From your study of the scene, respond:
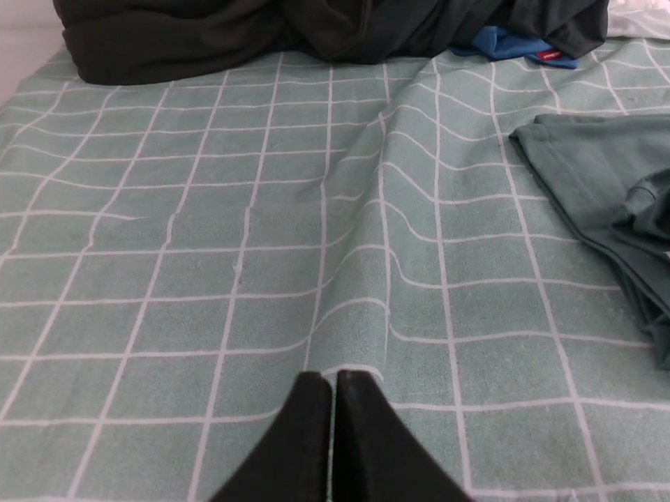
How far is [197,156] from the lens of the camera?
46.0 centimetres

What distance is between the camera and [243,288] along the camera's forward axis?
0.340 metres

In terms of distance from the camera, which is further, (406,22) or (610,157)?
(406,22)

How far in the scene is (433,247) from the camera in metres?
0.361

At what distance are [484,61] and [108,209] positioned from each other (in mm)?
343

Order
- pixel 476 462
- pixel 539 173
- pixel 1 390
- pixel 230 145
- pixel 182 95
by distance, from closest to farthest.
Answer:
1. pixel 476 462
2. pixel 1 390
3. pixel 539 173
4. pixel 230 145
5. pixel 182 95

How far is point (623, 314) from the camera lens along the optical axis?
30.8 centimetres

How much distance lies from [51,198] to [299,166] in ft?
0.545

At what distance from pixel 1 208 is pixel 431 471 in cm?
40.4

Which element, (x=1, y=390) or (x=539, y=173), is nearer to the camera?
(x=1, y=390)

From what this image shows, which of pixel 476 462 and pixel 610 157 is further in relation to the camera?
pixel 610 157

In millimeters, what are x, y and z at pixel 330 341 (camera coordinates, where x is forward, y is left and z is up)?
(275, 2, -40)

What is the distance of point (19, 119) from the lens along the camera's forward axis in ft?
1.686

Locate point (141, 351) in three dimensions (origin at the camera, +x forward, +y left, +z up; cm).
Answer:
(30.8, 9.5, -4.9)

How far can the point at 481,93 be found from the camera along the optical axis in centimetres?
50.1

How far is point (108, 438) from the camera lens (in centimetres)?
26.8

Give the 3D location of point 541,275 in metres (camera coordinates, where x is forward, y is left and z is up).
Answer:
(0.332, -0.108, -0.013)

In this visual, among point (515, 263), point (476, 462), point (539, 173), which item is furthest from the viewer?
point (539, 173)

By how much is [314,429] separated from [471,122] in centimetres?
41.5

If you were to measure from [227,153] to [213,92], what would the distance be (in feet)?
0.362

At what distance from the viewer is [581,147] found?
0.425 m

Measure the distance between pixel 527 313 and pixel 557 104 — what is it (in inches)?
9.30

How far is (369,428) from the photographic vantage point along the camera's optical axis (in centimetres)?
9.2
